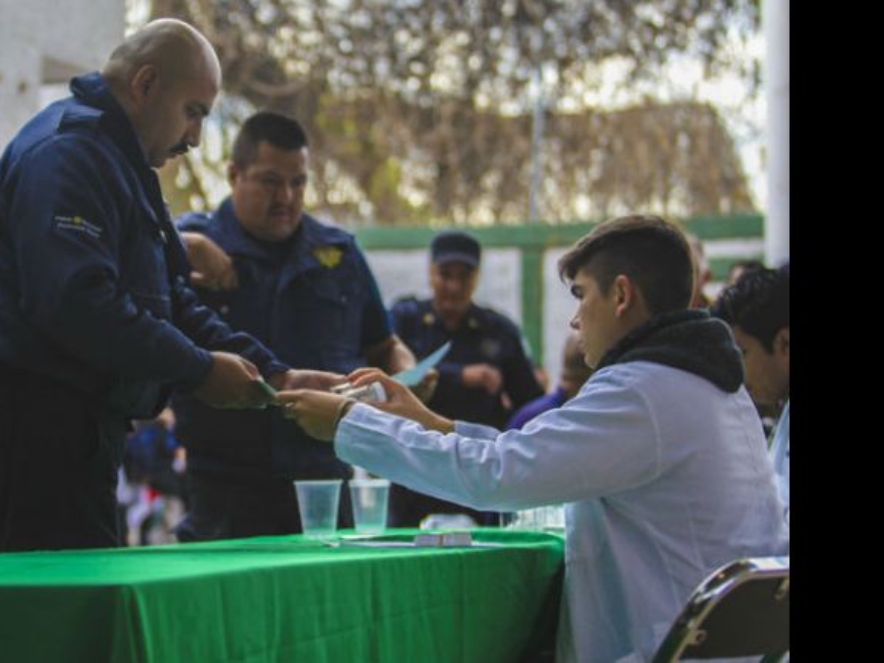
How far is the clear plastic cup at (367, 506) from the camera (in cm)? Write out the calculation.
Edges: (369, 478), (369, 534)
True size ≈ 13.3 cm
Apparent size = 534 − 478 = 56 px
Focal length ≈ 1620 px
Depth = focal length × true size / apparent size = 1620 × 13.3 / 56 = 384.8 cm
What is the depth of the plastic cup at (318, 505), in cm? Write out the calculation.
Edges: (318, 480), (318, 538)
True size ≈ 12.8 cm
Apparent size = 538 − 480 = 58 px
Depth = focal length × true size / apparent size = 1620 × 12.8 / 58 = 357.5 cm
